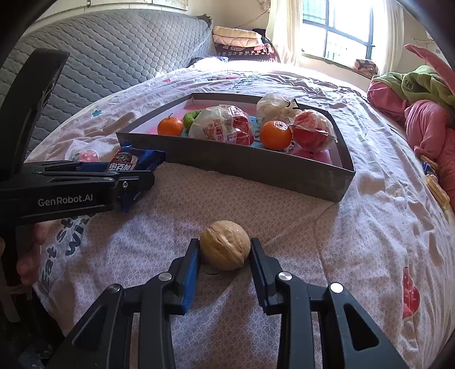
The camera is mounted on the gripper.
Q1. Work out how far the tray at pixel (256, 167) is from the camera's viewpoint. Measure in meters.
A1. Looks like 0.16 m.

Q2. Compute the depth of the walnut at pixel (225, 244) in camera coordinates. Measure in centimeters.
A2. Its depth is about 10 cm.

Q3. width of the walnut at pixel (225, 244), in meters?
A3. It measures about 0.03 m.

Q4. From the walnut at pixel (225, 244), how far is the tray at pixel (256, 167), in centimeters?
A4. Close to 9 cm.

